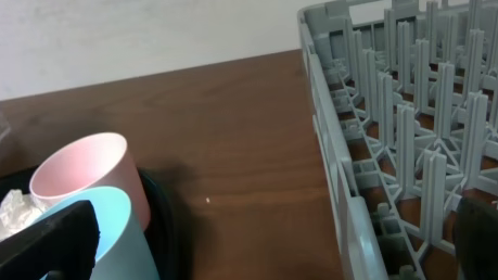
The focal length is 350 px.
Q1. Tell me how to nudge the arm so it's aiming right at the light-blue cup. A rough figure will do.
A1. Left: 9 cm, down: 11 cm

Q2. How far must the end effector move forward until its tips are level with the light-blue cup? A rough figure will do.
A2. 7 cm

